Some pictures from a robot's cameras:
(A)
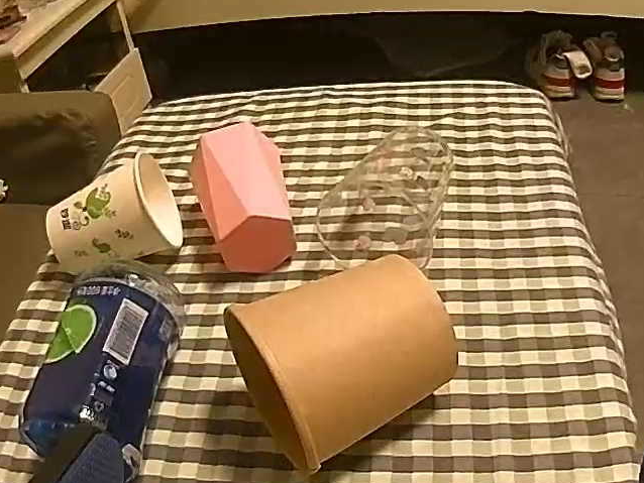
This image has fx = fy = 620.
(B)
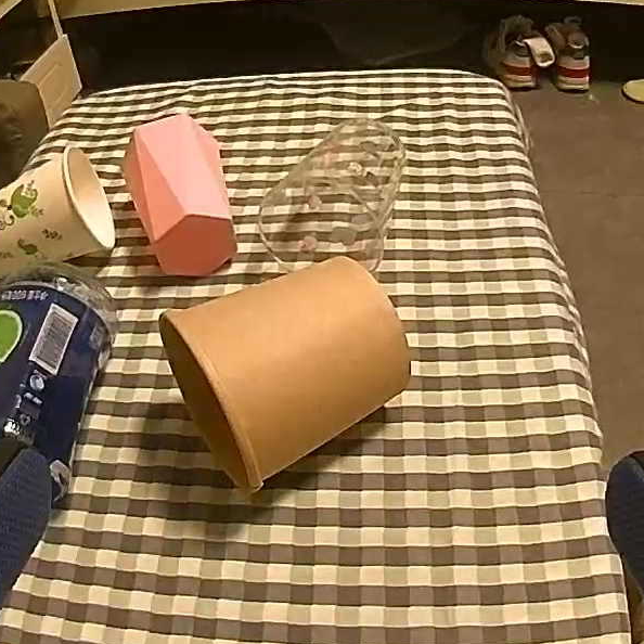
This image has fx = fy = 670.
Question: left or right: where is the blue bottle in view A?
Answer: left

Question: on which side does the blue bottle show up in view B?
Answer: left

